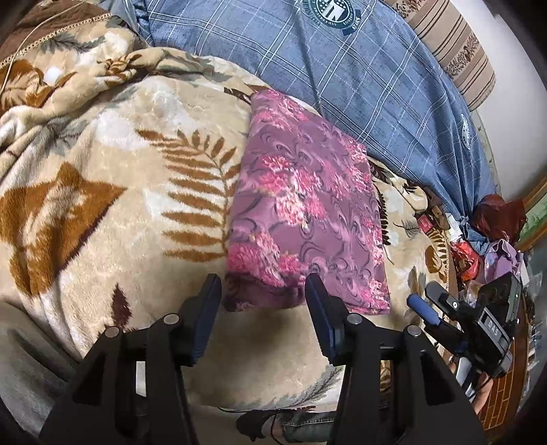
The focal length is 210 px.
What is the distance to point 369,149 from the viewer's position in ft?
1.50

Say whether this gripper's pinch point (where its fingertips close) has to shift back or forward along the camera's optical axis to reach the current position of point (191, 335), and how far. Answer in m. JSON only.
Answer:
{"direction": "back", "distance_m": 0.058}

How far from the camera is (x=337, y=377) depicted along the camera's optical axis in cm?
17.8

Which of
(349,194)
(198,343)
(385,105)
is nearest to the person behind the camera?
(198,343)

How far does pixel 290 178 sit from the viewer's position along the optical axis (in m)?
0.17

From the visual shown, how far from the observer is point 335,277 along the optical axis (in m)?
0.17

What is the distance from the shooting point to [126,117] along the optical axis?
0.16m

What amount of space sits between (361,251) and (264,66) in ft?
1.31

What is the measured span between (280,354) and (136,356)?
132 mm

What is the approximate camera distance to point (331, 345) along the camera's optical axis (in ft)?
0.24

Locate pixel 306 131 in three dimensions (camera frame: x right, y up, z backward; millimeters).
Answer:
(57, 122, -254)

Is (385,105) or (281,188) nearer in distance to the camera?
(281,188)

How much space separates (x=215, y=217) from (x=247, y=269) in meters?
0.07

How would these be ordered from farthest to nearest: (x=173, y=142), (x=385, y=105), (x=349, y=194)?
1. (x=385, y=105)
2. (x=349, y=194)
3. (x=173, y=142)

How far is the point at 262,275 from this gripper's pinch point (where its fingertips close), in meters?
0.004

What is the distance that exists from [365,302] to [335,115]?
0.41 m

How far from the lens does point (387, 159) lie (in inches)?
18.23

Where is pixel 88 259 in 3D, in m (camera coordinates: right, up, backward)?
(-0.130, -0.026, -0.115)

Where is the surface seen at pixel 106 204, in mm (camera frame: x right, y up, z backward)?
(-128, 16, -136)

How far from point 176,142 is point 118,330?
0.625 ft

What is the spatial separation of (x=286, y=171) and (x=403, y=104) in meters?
0.49

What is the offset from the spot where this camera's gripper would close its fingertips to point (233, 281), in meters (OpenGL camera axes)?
(-0.019, -0.002, 0.000)

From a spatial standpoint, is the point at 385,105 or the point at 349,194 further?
the point at 385,105

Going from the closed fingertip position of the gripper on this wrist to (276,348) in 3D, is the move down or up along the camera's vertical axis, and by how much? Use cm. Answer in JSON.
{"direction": "down", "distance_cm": 7.4}

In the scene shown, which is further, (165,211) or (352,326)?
(165,211)

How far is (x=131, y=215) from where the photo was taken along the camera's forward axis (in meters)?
0.14

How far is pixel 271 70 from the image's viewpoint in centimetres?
35.7
